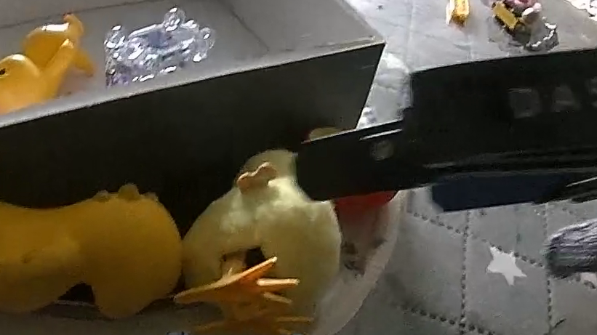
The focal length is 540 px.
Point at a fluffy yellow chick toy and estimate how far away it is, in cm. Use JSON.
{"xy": [264, 213], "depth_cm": 19.4}
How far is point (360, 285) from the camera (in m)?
0.238
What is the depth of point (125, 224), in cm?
19.2
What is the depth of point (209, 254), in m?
0.199
